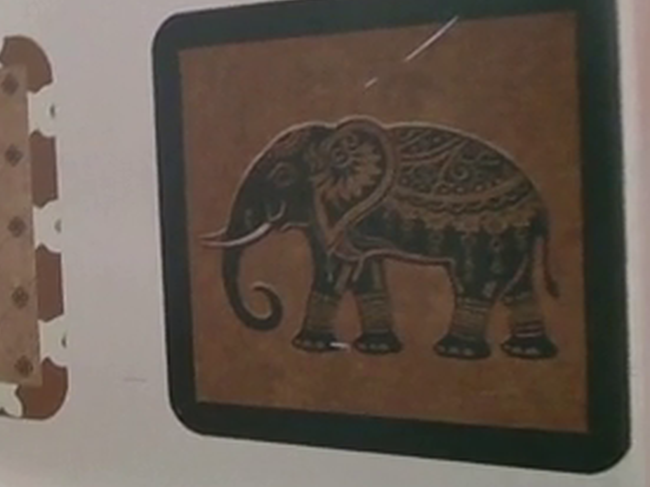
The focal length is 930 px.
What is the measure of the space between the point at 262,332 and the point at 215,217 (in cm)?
1.3

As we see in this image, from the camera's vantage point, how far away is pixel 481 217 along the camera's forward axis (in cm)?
8.7

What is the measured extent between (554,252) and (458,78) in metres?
0.017

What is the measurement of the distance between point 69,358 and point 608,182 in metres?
0.057

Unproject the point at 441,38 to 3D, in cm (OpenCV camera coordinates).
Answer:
(1.0, -1.9, 8.6)

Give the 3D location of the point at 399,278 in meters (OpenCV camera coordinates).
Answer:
(0.007, 0.003, 0.091)

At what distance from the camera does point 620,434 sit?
0.287ft

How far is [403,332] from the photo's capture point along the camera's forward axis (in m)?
0.091

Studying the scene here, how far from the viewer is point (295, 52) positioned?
0.297 ft

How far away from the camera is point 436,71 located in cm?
8.7

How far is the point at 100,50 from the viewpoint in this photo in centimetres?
9.5

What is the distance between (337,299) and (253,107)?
0.021 m

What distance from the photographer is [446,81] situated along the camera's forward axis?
3.41 inches

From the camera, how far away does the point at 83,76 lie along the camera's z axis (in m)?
0.096

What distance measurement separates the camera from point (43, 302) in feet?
0.329

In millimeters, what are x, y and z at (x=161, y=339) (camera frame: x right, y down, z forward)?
(-17, 10, 98)
